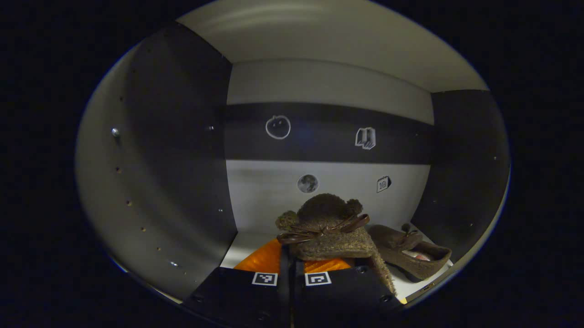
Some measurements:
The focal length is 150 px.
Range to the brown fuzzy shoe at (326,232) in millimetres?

107

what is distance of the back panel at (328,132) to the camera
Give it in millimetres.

234

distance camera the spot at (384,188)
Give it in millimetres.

265

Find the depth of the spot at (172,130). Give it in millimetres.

111

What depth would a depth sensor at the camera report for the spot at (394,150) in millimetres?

241

